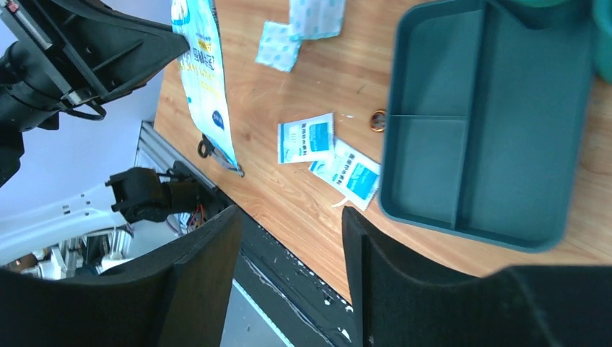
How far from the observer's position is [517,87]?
0.27 meters

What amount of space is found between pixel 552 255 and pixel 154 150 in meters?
0.75

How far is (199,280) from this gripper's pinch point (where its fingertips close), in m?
0.06

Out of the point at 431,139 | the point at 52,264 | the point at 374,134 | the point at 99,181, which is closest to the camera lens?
the point at 431,139

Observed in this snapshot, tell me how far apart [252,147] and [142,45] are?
0.882 feet

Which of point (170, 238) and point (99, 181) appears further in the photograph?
point (99, 181)

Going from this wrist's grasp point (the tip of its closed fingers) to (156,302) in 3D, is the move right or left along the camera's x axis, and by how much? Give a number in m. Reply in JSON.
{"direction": "left", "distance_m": 0.025}

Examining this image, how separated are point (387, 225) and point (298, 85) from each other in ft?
0.75

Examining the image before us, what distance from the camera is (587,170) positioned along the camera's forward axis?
0.794ft

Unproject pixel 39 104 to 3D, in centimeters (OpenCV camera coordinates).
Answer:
(-23.9, -6.1, 27.8)

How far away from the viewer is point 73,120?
2.237 ft

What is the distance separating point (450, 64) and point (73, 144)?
2.559ft

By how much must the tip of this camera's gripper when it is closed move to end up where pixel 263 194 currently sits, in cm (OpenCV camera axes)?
(-5.6, 1.7, 34.3)

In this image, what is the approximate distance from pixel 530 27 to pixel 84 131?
0.82 metres

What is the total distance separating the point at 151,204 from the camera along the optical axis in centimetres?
50.7

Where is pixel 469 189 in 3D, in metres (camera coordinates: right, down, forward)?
(0.159, 0.016, 0.295)

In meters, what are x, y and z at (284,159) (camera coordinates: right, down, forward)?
(-0.027, -0.018, 0.455)

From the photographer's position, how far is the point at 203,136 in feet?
1.95

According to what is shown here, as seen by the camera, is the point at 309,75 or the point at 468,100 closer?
the point at 468,100

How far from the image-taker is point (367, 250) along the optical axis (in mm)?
92

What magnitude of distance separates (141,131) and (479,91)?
2.509 ft

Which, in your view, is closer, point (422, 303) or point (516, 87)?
point (422, 303)

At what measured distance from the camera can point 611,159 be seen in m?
0.23

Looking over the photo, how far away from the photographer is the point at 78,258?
120.0 centimetres

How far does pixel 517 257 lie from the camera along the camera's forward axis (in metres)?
0.27

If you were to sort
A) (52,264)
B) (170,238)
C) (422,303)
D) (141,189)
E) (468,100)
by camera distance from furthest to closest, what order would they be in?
(52,264) > (170,238) > (141,189) > (468,100) > (422,303)

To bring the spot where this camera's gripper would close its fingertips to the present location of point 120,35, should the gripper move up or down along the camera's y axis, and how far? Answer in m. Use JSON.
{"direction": "up", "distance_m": 0.130}
